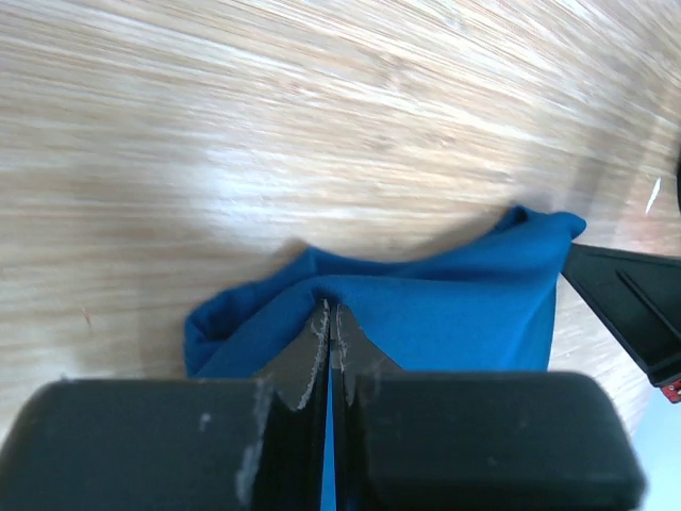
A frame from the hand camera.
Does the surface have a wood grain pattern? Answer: Yes, it has a wood grain pattern.
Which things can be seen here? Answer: Blue fabric, a wood-grain surface, dark gripper jaws and a black pointed part at the right.
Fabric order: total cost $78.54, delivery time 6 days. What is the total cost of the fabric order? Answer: $78.54
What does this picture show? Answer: A robot's or hand-held gripper's dark jaws are over a piece of folded blue fabric on a wood-grain surface, with another black gripper-like part touching the fabric at the right.
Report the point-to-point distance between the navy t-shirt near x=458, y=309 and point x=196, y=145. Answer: 12.3 centimetres.
